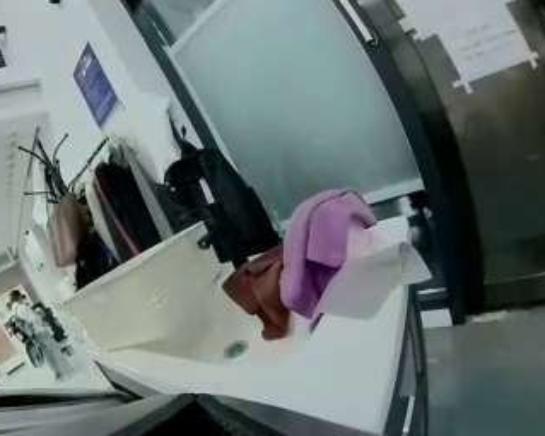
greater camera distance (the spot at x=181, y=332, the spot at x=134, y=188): The spot at x=134, y=188.
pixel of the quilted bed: Not in frame.
